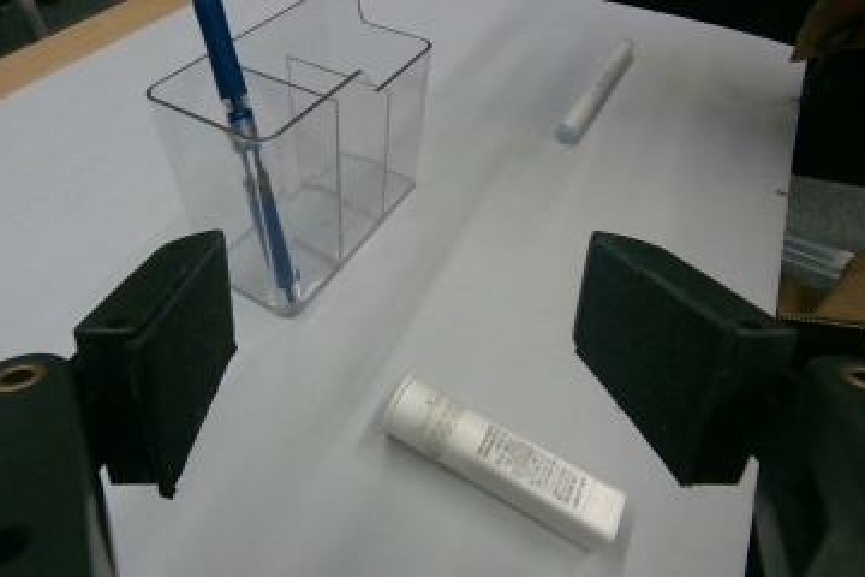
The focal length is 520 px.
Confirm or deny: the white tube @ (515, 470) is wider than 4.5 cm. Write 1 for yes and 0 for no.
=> 0
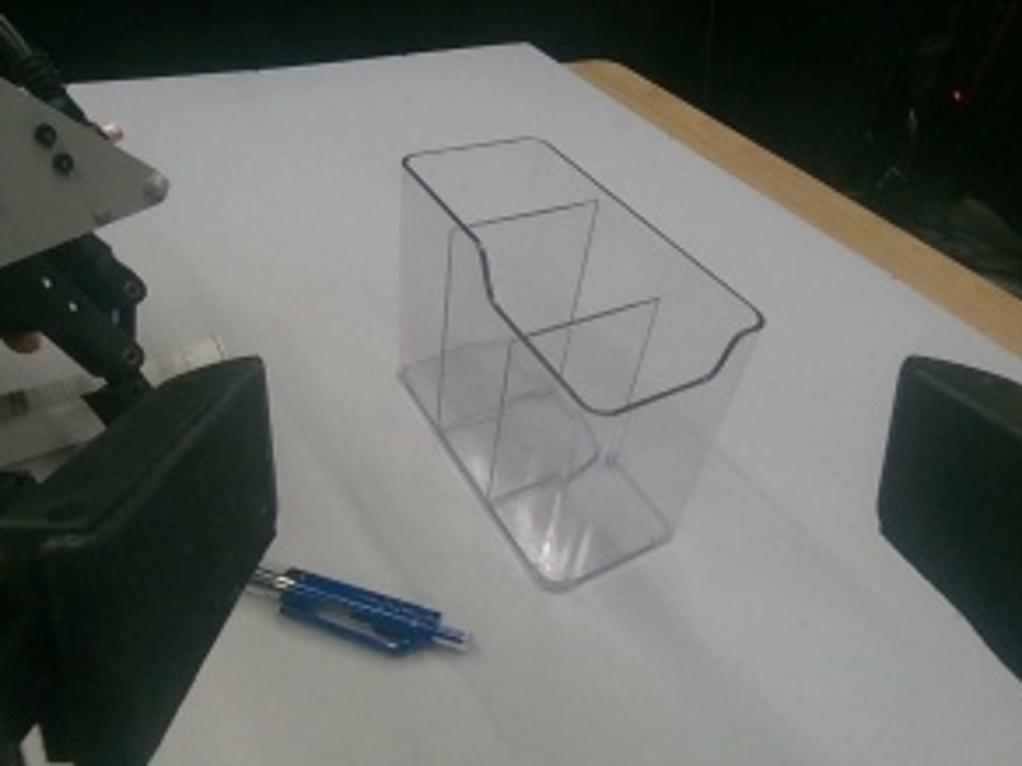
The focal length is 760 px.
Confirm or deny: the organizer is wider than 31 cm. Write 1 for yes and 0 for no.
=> 0
